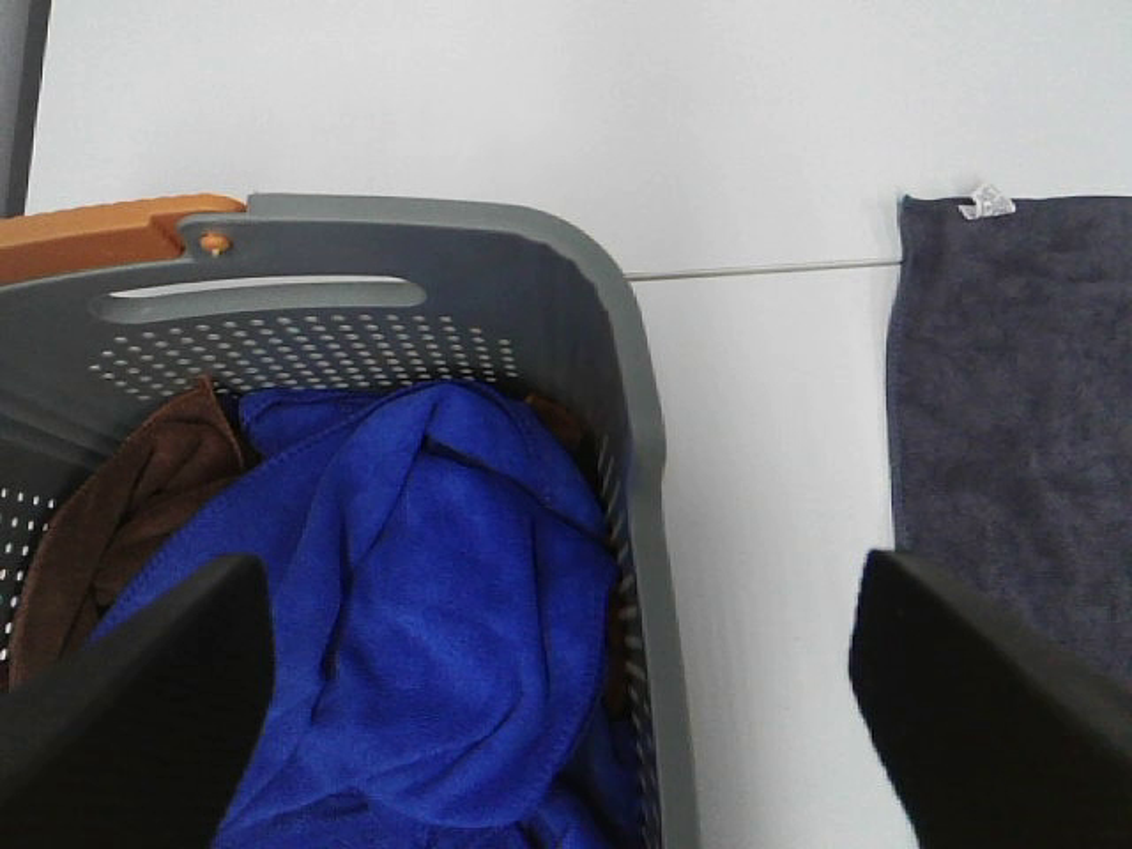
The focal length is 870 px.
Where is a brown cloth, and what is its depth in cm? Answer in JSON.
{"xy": [126, 513], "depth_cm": 37.4}
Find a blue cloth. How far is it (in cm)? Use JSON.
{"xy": [405, 584], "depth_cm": 35.2}
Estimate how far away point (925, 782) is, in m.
0.102
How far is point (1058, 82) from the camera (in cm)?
49.2
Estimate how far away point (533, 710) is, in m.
0.338
